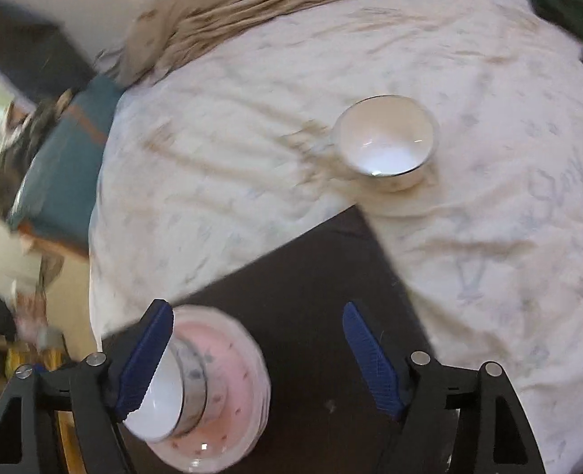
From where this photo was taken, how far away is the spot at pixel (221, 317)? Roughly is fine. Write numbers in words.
two hundred eighty-three millimetres

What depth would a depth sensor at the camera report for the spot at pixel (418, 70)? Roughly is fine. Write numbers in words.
three hundred thirty-five millimetres

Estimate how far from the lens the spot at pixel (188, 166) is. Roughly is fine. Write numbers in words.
four hundred seventy-seven millimetres

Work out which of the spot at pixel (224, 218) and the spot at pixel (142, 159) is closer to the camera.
the spot at pixel (224, 218)

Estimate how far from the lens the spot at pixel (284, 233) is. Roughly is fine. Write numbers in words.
three hundred forty-five millimetres

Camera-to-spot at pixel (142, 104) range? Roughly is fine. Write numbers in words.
seven hundred seventy-nine millimetres

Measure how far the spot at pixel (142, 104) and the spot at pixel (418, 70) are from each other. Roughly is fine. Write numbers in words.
eight hundred sixty-four millimetres

